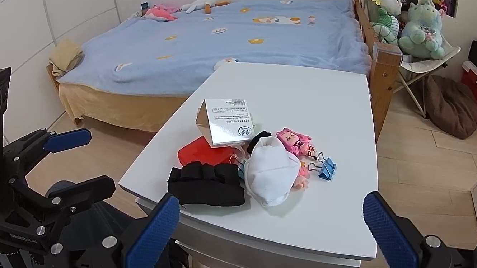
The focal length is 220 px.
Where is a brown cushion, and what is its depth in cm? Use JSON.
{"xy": [452, 107], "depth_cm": 97.0}
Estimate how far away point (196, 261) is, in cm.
61.0
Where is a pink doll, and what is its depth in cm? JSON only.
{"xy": [296, 142], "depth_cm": 28.9}
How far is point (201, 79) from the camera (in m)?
0.641
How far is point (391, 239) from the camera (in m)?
0.075
